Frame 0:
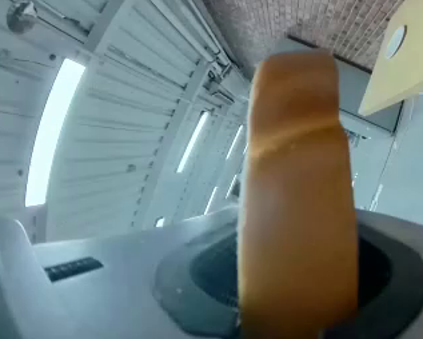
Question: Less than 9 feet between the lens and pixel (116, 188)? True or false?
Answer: False

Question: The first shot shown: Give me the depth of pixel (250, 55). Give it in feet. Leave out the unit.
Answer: 10

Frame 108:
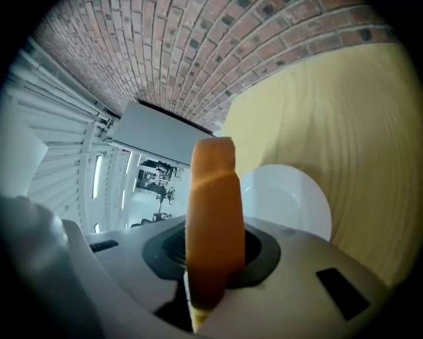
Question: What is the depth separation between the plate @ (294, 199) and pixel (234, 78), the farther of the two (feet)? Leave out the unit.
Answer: 1

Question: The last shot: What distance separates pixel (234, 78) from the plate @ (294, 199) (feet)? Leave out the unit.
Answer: 2

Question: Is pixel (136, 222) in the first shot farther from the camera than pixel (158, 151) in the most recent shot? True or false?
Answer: True

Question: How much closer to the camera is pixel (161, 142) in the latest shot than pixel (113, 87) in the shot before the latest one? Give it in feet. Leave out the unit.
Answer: 4

